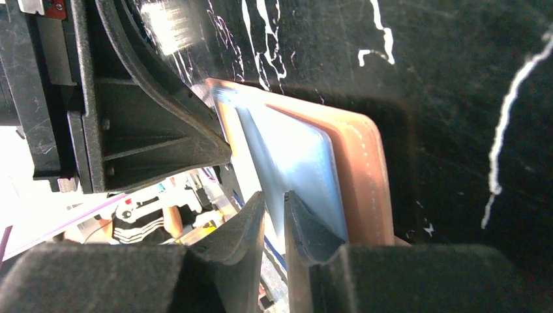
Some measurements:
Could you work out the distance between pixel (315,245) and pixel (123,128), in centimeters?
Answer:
roughly 12.1 cm
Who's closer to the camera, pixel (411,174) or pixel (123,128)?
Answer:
Looks like pixel (411,174).
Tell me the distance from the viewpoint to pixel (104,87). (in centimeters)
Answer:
Depth: 12.9 cm.
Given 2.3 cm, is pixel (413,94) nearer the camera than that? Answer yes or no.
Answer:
no
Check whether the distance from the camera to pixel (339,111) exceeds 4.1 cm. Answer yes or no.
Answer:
yes
